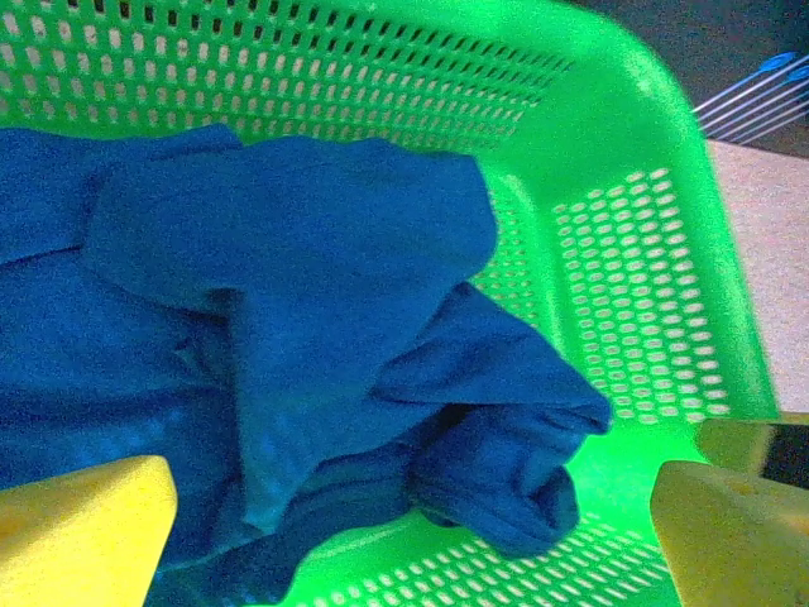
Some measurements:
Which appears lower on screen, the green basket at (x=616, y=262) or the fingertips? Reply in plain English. In the frame, the fingertips appear lower than the green basket at (x=616, y=262).
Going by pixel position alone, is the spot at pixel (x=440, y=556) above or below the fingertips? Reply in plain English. In the photo, the spot at pixel (x=440, y=556) is below the fingertips.
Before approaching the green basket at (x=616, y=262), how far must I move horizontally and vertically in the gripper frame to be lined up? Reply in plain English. It's 0.116 metres right and 0.034 metres down.
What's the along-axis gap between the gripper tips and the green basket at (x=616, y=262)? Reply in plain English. Around 0.195 metres forward.
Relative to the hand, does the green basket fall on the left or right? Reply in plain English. Right, no doubt.
